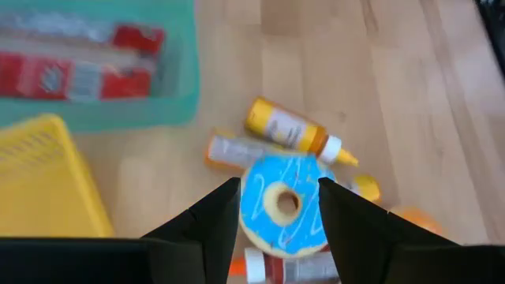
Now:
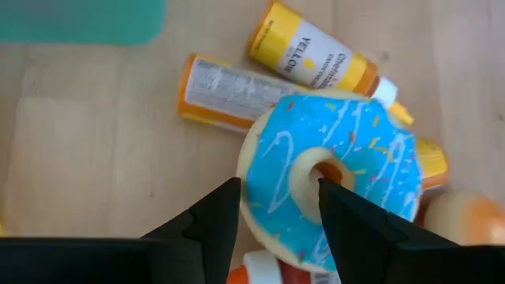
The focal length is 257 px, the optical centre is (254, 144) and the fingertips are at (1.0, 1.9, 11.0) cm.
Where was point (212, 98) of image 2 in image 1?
[224, 156]
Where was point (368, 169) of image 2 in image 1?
[306, 193]
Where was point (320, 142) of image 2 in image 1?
[279, 179]
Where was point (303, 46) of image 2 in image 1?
[274, 124]
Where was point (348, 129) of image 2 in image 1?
[294, 171]
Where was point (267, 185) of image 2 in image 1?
[250, 204]
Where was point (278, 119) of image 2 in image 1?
[256, 168]
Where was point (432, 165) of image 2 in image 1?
[368, 193]
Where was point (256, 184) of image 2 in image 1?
[245, 203]
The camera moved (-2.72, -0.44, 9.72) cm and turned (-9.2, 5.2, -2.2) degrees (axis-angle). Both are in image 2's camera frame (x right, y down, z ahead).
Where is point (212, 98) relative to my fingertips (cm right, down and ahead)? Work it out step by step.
In image 1: (224, 156)
Lens distortion: small
Without the rotation = (224, 156) rotated by (9.2, -5.2, 2.2) degrees = (200, 113)
Disparity in y = 113 − 98 = 15 px
Pixels from centre = 113 − 144 = -31 px
Depth = (focal length × move down − pixels from centre × move ahead) ÷ disparity = (257 × (-0.44) − (-31) × 9.72) ÷ 15 = (-113.08 − (-301.32)) ÷ 15 = 188.24 ÷ 15 = 12.5 cm
Right of the camera = (x − centre x) × depth ÷ focal length = (212 − 254) × 12.5 ÷ 257 = -2.0 cm
Down from the camera = (y − centre y) × depth ÷ focal length = (98 − 144) × 12.5 ÷ 257 = -2.2 cm
Offset = (right, down, depth) − fingertips = (-2.0, -2.2, 12.5) − (1.0, 1.9, 11.0) = (-3.0, -4.1, 1.5) cm
Would closing now pinch that exact spot? no
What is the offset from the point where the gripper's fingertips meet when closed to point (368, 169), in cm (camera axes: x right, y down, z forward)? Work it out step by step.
In image 1: (306, 193)
Lens distortion: small
Without the rotation = (306, 193) rotated by (9.2, -5.2, 2.2) degrees = (280, 152)
Disparity in x = 280 − 368 = -88 px
Pixels from centre = 280 − 254 = 26 px
Depth = (focal length × move right − pixels from centre × move ahead) ÷ disparity = (257 × (-2.72) − 26 × 9.72) ÷ (-88) = (-699.04 − 252.72) ÷ (-88) = -951.76 ÷ (-88) = 10.8 cm
Right of the camera = (x − centre x) × depth ÷ focal length = (368 − 254) × 10.8 ÷ 257 = 4.8 cm
Down from the camera = (y − centre y) × depth ÷ focal length = (169 − 144) × 10.8 ÷ 257 = 1.1 cm
Offset = (right, down, depth) − fingertips = (4.8, 1.1, 10.8) − (1.0, 1.9, 11.0) = (3.8, -0.8, -0.2) cm
Would closing now pinch that exact spot? maybe
